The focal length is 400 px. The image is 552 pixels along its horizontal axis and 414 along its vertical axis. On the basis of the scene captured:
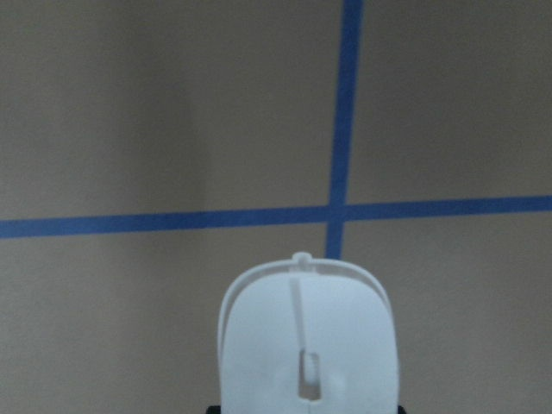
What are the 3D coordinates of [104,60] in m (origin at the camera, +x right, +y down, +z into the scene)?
(-0.084, -0.072, 0.195)

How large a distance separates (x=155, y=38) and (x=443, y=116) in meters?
0.159

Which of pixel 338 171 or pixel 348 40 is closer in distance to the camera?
pixel 348 40

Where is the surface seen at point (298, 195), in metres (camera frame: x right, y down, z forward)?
(0.013, -0.008, 0.228)

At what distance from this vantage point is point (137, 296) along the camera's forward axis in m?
0.236

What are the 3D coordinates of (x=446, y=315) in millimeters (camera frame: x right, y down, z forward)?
(112, 70, 263)

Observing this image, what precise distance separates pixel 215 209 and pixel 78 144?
77 millimetres

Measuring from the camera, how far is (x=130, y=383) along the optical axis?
0.840 feet

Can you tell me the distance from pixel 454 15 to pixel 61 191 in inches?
8.89

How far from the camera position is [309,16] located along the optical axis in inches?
7.86

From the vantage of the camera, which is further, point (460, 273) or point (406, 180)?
point (460, 273)

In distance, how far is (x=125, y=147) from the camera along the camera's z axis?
21.2 centimetres

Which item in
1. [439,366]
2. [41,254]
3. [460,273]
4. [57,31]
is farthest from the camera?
[439,366]

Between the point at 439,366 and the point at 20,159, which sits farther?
the point at 439,366

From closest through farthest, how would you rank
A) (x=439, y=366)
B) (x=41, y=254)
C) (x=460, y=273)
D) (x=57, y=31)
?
(x=57, y=31), (x=41, y=254), (x=460, y=273), (x=439, y=366)

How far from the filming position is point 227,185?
222 mm

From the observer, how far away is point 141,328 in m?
0.244

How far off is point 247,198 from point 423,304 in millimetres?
134

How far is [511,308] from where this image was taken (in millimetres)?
268

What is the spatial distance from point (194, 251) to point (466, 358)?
0.200 m

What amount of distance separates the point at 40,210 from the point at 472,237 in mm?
252

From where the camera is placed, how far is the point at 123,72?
0.652 feet

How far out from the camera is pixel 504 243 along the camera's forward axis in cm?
25.2
